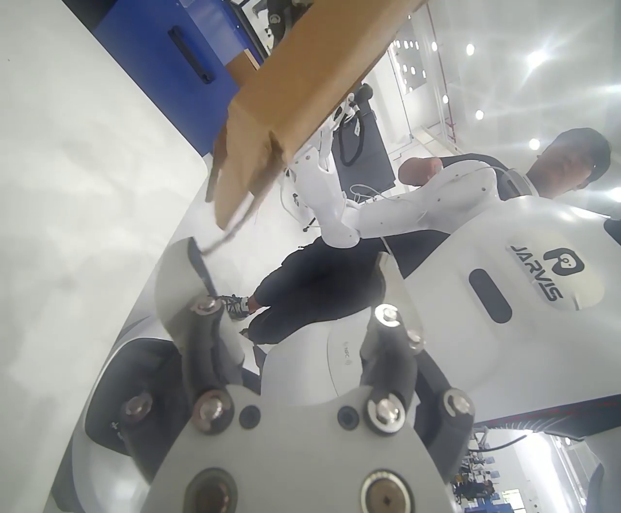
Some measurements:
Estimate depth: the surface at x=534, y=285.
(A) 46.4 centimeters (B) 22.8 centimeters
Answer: B
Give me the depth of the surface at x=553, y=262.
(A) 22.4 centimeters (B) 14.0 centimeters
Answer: A
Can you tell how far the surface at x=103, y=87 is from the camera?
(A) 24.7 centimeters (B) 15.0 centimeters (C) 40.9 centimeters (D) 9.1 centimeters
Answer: C
